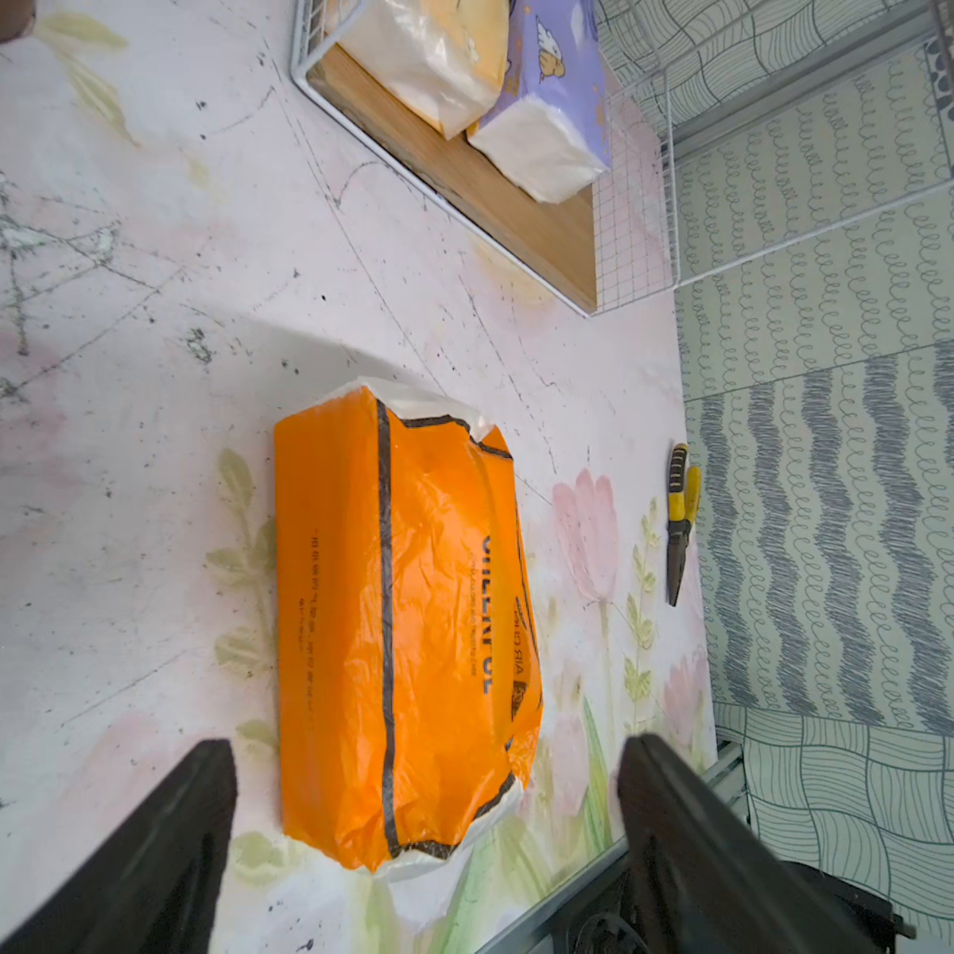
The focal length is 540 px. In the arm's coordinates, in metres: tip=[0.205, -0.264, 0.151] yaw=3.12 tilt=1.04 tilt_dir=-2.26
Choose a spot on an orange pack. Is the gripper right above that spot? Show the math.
Orange pack: at (409, 650)
Where the gripper would land: (145, 699)
Gap right in the picture ≈ 0.060 m
Gap up in the picture ≈ 0.015 m
Picture right, in the arm's axes = (cos(yaw), sin(yaw)) = (cos(3.12), sin(3.12)) = (-1.000, 0.022)
Picture up, in the arm's axes = (-sin(yaw), cos(yaw)) = (-0.022, -1.000)
Move = gap right × picture right + gap up × picture up = 0.060 × (-1.000, 0.022) + 0.015 × (-0.022, -1.000) = (-0.060, -0.014) m
Target = tip + move = (0.205, -0.264) + (-0.060, -0.014) = (0.145, -0.278) m
Distance to move = √((-0.060)² + (-0.014)²) = 0.062 m
Lined up (within 0.02 m)? 0.062 ≥ 0.02, so no
